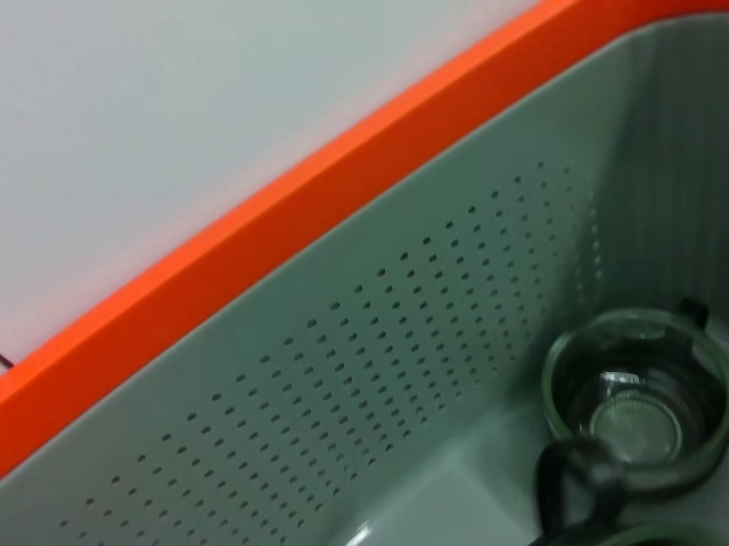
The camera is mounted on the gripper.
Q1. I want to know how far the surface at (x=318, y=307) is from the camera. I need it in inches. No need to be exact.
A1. ~9 in

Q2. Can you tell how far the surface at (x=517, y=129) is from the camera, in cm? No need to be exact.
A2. ~24 cm

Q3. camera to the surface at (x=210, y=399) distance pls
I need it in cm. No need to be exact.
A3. ~23 cm

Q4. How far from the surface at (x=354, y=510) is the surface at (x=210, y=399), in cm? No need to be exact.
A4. ~13 cm

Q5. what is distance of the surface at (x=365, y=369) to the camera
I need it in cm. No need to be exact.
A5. ~27 cm

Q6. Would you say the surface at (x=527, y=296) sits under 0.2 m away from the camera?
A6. no

